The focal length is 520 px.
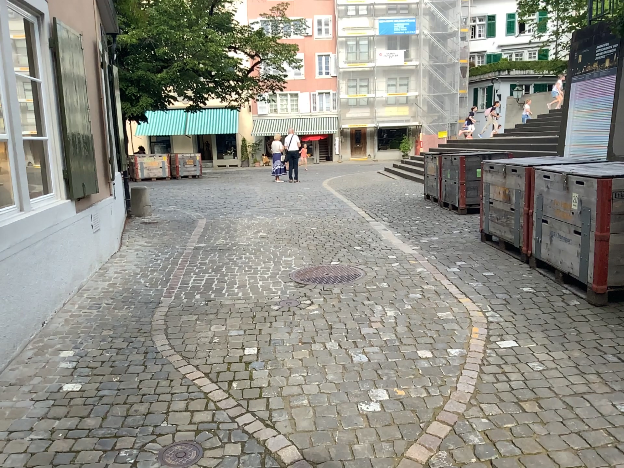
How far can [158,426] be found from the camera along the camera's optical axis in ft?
8.15

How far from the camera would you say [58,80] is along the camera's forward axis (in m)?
4.31

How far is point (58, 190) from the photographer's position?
4355mm

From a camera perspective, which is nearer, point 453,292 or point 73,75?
point 453,292

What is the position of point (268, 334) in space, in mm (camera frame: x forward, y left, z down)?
(3590, 268, 692)

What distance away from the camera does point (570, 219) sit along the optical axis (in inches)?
159

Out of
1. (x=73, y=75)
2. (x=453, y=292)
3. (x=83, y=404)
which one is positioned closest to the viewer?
(x=83, y=404)

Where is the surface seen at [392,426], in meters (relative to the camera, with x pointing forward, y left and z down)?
(2.43, -0.40, 0.90)

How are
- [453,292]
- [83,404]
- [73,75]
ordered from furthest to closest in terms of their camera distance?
[73,75] > [453,292] > [83,404]

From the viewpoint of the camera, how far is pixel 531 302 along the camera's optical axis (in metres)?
4.00

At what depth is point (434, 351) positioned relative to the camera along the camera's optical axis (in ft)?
10.6

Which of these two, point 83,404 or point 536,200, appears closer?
point 83,404

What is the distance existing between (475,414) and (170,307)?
2.54 m

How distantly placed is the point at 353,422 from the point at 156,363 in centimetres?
134

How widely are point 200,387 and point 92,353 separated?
874mm

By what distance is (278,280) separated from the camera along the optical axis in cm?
483

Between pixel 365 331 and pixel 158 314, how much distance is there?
1.61 meters

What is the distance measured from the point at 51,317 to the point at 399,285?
2.81m

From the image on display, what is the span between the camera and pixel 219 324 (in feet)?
12.4

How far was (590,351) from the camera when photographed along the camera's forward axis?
122 inches

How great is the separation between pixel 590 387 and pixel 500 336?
746 millimetres

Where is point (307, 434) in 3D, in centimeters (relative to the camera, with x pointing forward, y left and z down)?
(240, 0, 93)
